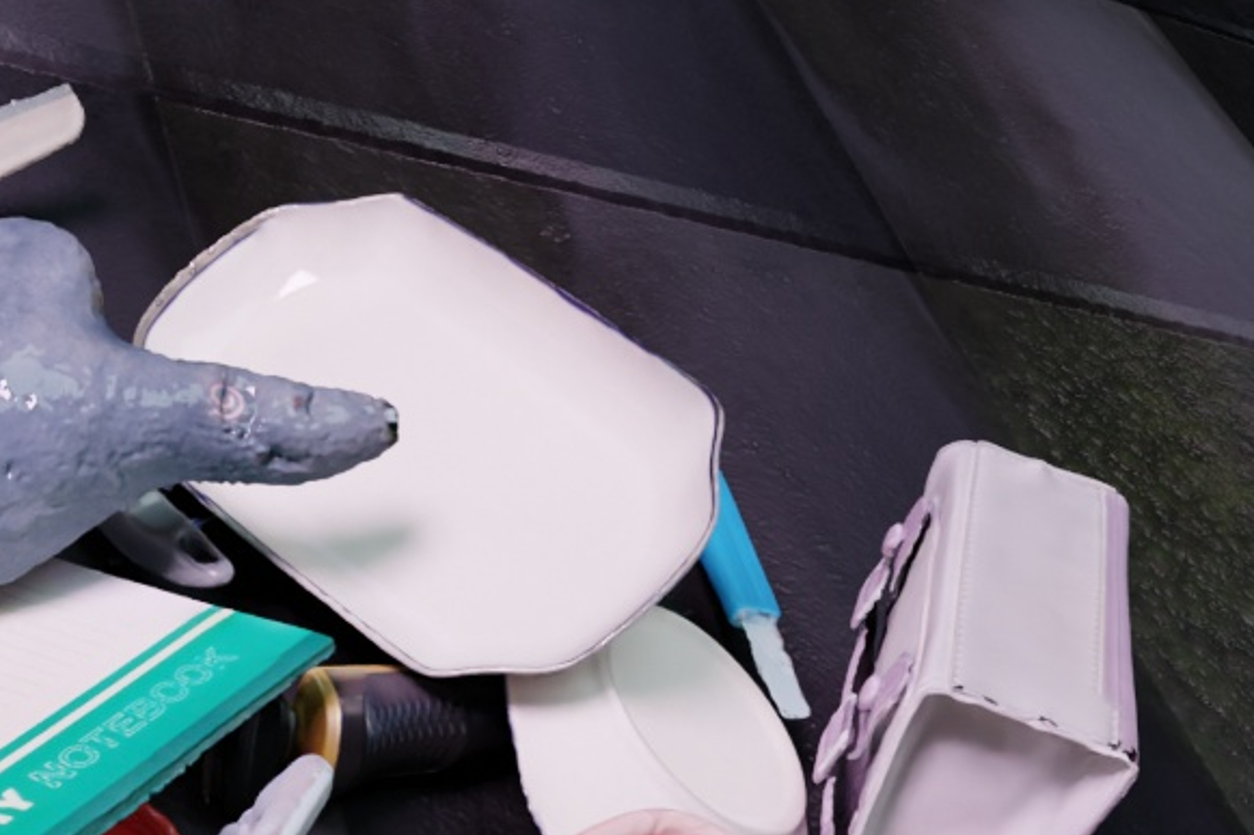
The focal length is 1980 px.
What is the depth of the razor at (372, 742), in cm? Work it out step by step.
Opposite edges: (196, 767), (505, 704)
Physical size parallel to the image plane: about 11.8 cm
Size in pixels = sqrt((505 - 196)^2 + (767 - 704)^2) = 315 px
Depth = focal length * physical size / size in pixels = 1980 * 11.8 / 315 = 74.2 cm
